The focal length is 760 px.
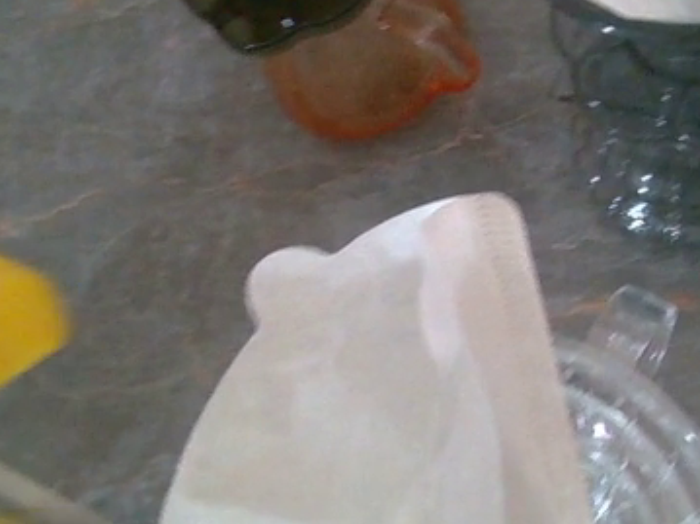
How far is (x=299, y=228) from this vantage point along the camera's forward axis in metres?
0.396

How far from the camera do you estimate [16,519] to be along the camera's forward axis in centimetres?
41.8

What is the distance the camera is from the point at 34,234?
467 mm

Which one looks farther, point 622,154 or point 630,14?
point 622,154

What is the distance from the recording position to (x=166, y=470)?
38.9cm

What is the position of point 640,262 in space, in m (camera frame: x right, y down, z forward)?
(0.127, 0.000, 0.322)

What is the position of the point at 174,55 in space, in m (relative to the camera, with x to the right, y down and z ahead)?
(-0.099, -0.118, 0.461)

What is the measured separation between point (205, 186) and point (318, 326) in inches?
11.58

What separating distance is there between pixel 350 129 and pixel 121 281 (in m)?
0.154

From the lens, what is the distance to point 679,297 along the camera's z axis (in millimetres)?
311

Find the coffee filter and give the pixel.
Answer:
(394,501)

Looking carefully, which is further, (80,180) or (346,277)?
(80,180)

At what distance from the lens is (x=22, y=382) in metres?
0.442

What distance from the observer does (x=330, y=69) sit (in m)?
0.357

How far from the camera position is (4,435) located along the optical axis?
0.437 metres

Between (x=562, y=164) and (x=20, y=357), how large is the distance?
0.255m

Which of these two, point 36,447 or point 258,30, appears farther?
point 36,447

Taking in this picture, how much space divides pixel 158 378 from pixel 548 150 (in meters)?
0.228
